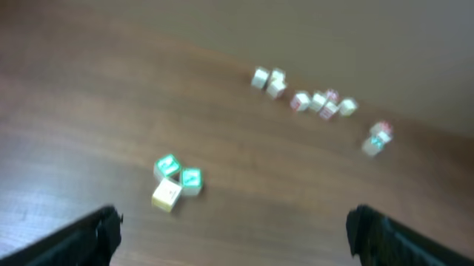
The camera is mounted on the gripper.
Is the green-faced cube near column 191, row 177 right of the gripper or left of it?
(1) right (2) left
(2)

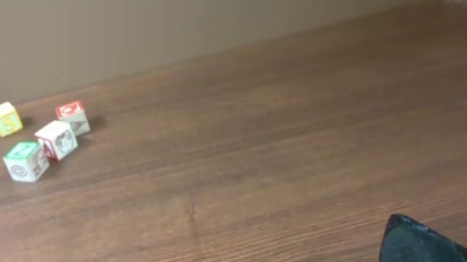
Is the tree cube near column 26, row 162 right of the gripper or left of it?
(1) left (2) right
(1)

